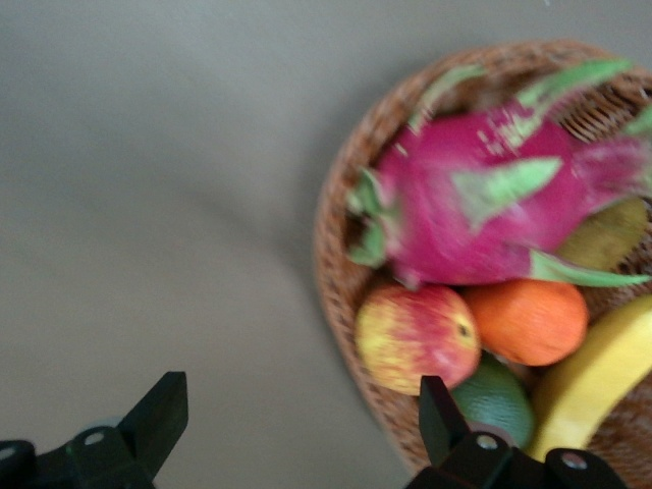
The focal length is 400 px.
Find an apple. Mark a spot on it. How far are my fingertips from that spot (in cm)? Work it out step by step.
Where the fingertips would meet: pixel (304, 398), depth ≈ 16.4 cm
Apple: pixel (413, 333), depth ≈ 22.2 cm
Forward = object depth - fingertip depth = 22.2 - 16.4 = 5.8 cm
Right of the fingertips ≈ 5.8 cm
Down from the fingertips ≈ -1.5 cm
Total distance = √(forward² + right² + down²) = √(5.8² + 5.8² + (-1.5)²) = 8.3 cm
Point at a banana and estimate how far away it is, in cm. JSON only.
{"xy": [581, 389], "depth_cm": 27.3}
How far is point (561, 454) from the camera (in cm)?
9.9
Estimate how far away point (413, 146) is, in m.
0.204
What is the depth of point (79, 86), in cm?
29.4
